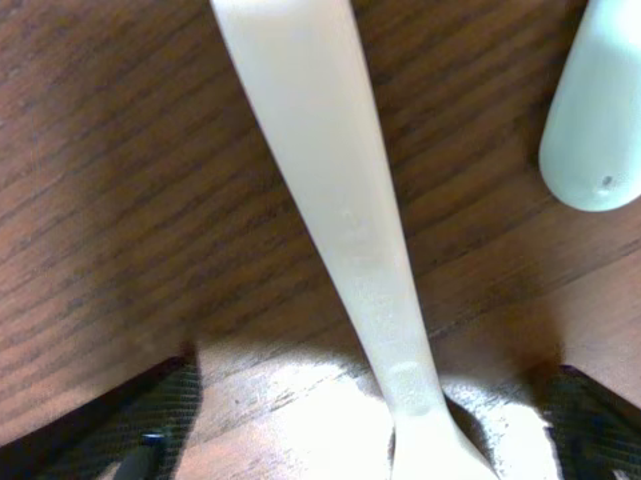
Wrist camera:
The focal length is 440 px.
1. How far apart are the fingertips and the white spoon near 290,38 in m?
0.07 m
